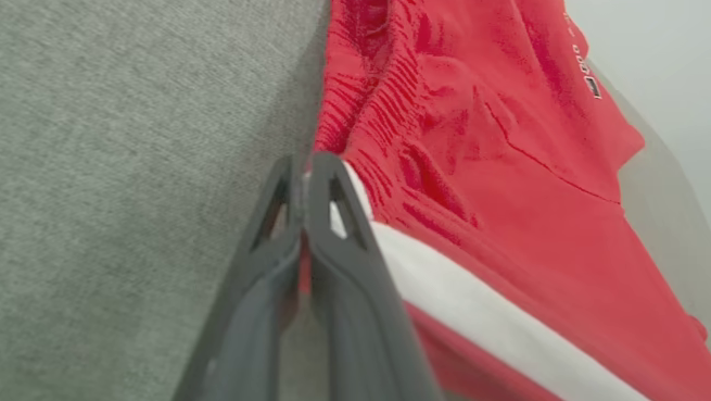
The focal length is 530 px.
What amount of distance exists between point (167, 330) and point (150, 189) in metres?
0.037

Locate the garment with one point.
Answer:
(472, 100)

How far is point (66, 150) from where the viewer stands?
0.124 meters

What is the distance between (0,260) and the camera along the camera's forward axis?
0.109m

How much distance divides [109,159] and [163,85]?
0.029 meters

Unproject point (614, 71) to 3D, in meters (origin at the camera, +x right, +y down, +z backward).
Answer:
(0.367, -0.185, -0.777)

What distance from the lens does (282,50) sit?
0.609ft

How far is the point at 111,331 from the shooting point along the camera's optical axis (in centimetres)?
12.3

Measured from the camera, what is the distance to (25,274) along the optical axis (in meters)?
0.113

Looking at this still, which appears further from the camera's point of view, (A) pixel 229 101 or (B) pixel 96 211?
(A) pixel 229 101

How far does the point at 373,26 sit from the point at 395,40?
21 millimetres

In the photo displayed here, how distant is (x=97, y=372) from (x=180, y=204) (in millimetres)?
47

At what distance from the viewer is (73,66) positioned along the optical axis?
130 millimetres

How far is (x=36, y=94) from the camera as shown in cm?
12.2

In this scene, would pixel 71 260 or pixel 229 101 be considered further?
pixel 229 101

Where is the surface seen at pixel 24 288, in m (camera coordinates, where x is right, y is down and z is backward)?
(-0.074, 0.020, -0.112)

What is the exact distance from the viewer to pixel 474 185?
22.8 cm
